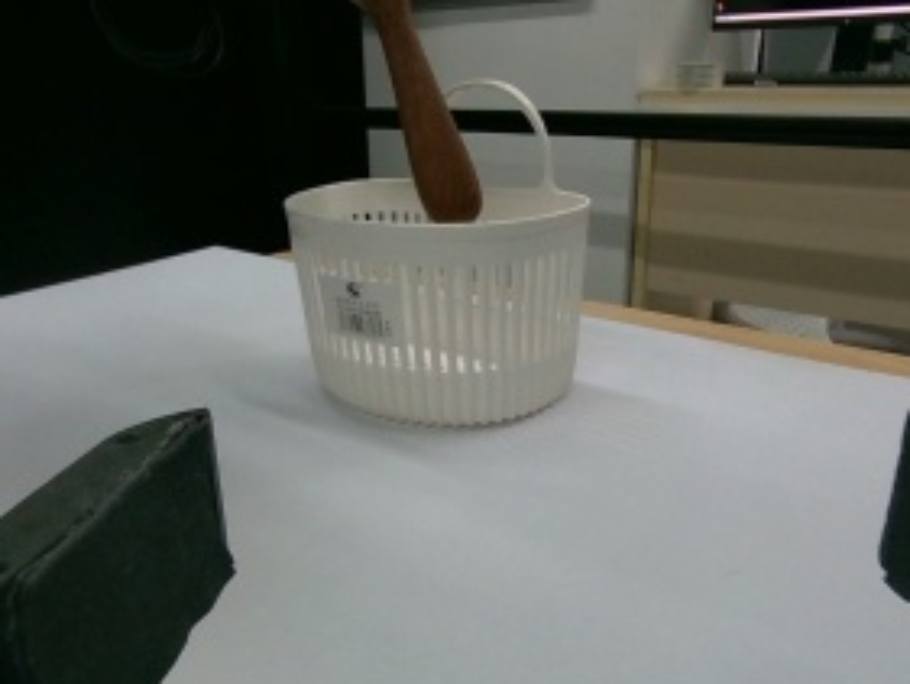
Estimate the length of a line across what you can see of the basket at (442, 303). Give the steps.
True size ≈ 14.2 cm
Edge pixels: (302, 284), (586, 233)
Apparent size = √((586 - 302)² + (284 - 233)²) = 289 px
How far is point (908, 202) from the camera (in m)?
1.241
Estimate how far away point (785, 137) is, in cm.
104.5
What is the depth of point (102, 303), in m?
0.548
